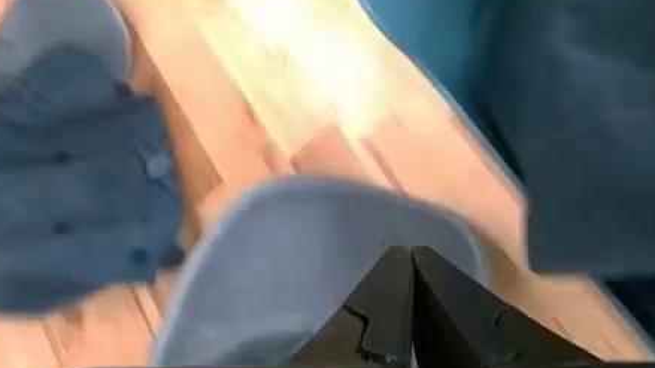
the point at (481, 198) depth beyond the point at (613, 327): 3.5 centimetres.
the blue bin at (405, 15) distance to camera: 18.2 centimetres.
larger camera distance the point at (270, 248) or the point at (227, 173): The point at (227, 173).
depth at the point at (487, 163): 25.1 centimetres.
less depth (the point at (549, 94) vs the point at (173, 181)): The point at (549, 94).
